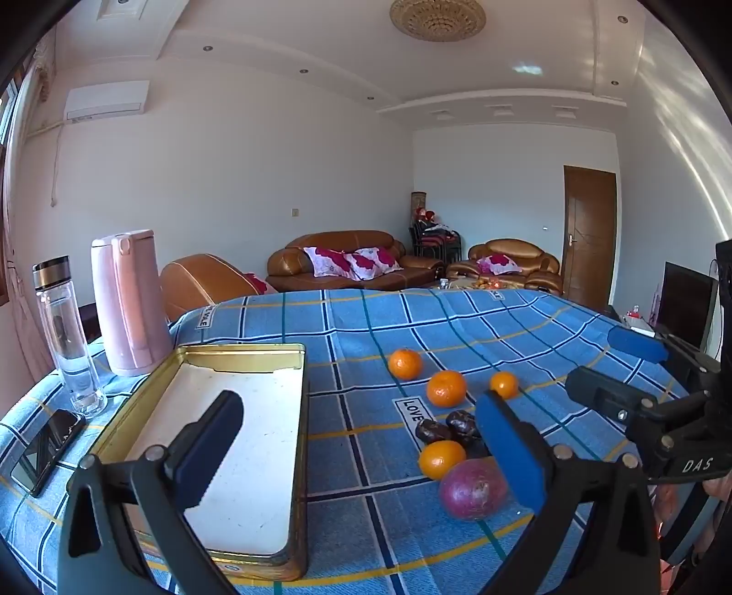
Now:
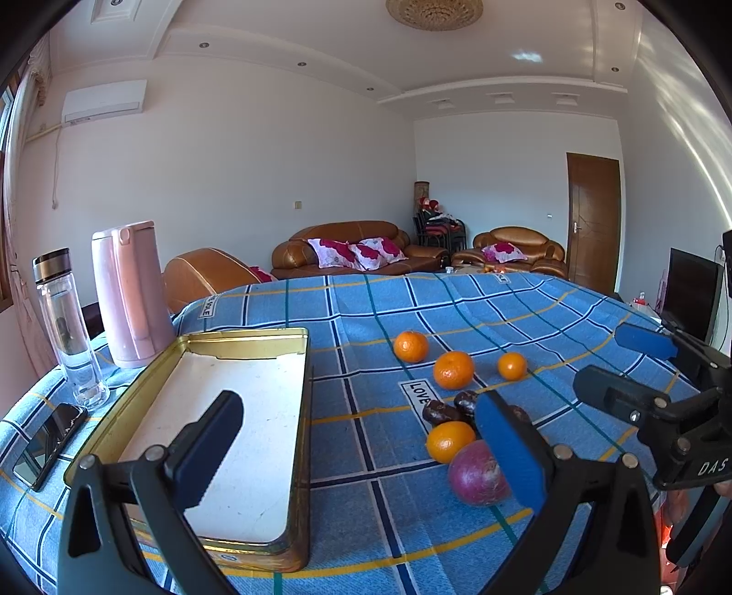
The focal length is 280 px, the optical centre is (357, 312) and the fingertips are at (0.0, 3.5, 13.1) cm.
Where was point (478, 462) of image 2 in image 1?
[467, 480]
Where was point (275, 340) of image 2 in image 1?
[272, 354]
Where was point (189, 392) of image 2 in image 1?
[188, 403]
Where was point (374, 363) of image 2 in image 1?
[369, 379]
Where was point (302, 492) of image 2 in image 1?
[301, 506]
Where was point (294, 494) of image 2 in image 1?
[294, 509]
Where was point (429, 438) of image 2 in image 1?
[421, 455]
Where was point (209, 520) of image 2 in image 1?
[211, 531]
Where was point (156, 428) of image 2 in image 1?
[155, 438]
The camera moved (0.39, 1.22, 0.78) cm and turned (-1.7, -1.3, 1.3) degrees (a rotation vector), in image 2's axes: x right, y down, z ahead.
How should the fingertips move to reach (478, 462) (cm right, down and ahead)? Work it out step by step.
Match in image 1: (467, 480)
Lens distortion: too large to triangulate
Depth by eye ≈ 14.9 cm
Right of the camera ≈ 7.7 cm
Down from the camera ≈ 9.6 cm
From the fingertips = (right, down, depth) - fingertips = (7.7, 9.6, 14.9) - (0.0, 3.5, 13.1) = (7.7, 6.1, 1.8) cm
Is that point where the fingertips would close? no
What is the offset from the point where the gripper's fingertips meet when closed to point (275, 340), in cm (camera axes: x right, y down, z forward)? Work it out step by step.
Match in image 1: (272, 354)
Lens distortion: small
With the camera's turn undone = (272, 354) rotated by (1.7, 1.3, -1.3) degrees = (280, 347)
Shift in y = 347 - 340 = 7 px, too small to triangulate
Depth by eye ≈ 35.7 cm
Right of the camera ≈ -10.9 cm
Down from the camera ≈ 3.6 cm
From the fingertips = (right, down, depth) - fingertips = (-10.9, 3.6, 35.7) - (0.0, 3.5, 13.1) = (-10.9, 0.1, 22.6) cm
Is that point where the fingertips would close? no
